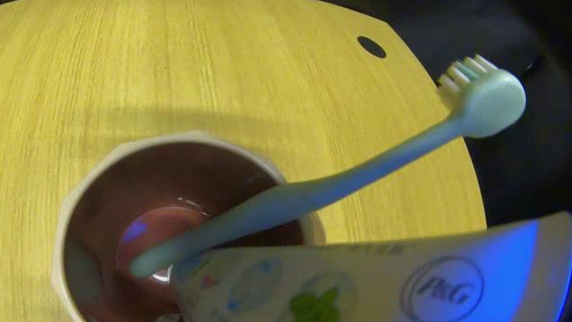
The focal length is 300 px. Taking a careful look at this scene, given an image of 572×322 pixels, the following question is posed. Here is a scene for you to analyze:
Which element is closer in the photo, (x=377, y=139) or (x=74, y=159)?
(x=74, y=159)

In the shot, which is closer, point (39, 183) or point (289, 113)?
point (39, 183)

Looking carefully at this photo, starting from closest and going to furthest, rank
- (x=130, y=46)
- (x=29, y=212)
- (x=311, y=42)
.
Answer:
(x=29, y=212)
(x=130, y=46)
(x=311, y=42)

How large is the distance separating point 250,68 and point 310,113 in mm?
81

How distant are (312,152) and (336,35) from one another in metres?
0.261

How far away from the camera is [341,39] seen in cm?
41.6

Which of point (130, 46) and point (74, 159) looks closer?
point (74, 159)

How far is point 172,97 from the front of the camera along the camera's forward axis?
244 mm

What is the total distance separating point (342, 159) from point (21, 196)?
293 mm

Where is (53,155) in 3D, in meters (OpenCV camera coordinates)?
(-0.178, -0.014, 0.175)

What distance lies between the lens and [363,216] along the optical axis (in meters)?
0.272

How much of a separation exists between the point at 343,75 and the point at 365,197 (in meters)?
0.185

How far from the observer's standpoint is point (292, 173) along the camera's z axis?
0.262 m

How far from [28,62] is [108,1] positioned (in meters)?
0.142

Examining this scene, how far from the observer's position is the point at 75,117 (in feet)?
0.646

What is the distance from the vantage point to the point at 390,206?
0.969ft

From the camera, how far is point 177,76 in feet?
0.845

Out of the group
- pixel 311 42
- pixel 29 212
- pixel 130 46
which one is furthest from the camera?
pixel 311 42

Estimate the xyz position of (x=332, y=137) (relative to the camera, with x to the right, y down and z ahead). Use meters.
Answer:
(0.050, -0.028, 0.303)

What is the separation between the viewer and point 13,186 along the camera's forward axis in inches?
5.88

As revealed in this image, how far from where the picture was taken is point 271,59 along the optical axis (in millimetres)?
320

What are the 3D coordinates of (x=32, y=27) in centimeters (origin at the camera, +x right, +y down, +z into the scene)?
(-26.2, -20.8, 21.6)

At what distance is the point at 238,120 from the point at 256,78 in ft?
0.221
